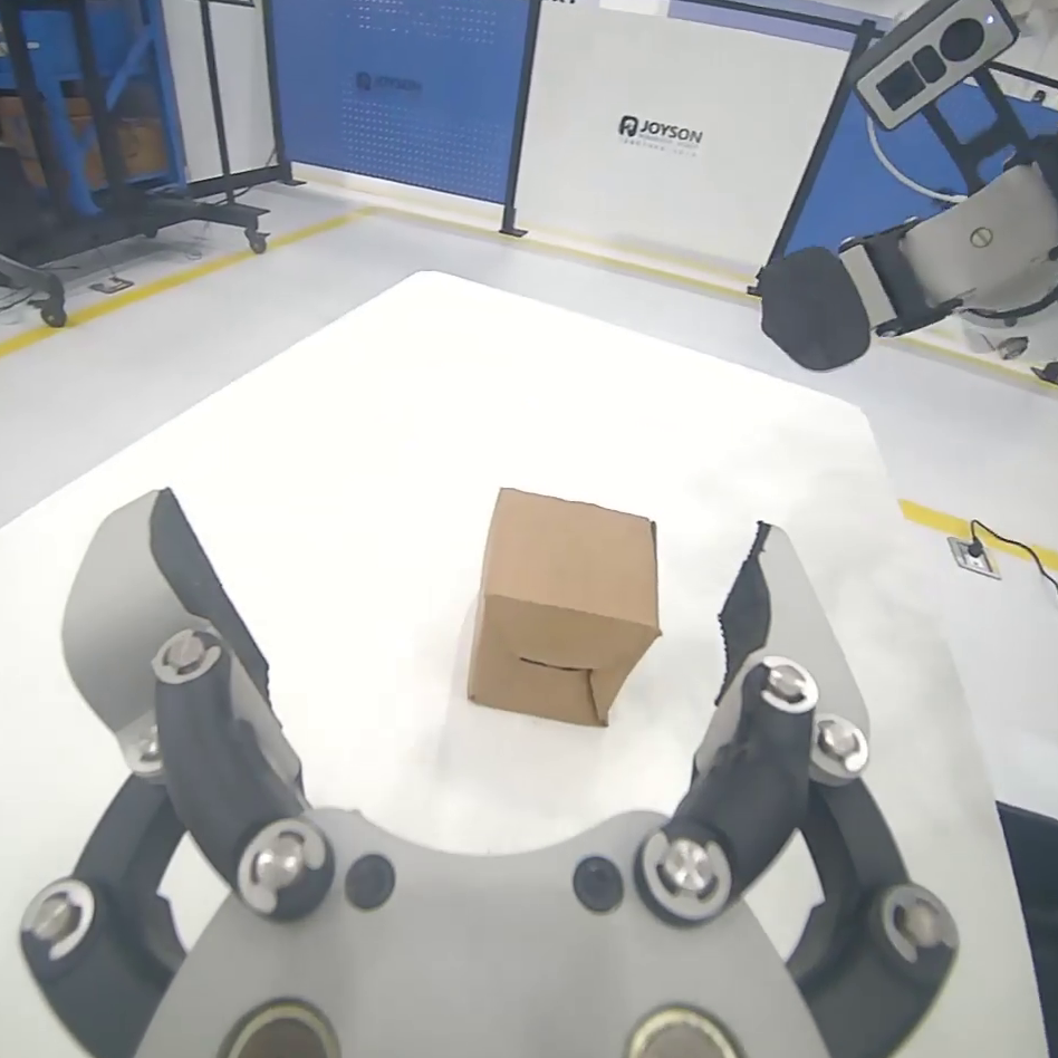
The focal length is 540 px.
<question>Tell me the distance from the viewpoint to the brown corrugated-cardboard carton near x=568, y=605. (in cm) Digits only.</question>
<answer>22.9</answer>
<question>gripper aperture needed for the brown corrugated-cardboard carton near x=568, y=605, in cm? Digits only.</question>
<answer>7.8</answer>
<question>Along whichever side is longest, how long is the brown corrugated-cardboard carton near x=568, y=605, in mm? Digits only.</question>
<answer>112</answer>
